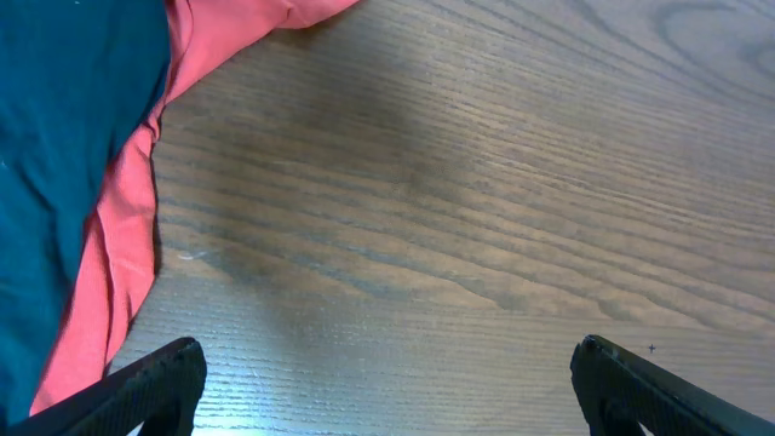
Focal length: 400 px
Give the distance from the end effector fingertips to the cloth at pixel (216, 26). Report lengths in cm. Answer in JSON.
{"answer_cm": 20.2}

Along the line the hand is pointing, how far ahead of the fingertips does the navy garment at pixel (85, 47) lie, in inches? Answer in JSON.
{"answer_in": 4.6}

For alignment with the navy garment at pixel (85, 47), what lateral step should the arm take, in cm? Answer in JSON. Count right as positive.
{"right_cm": -13.4}

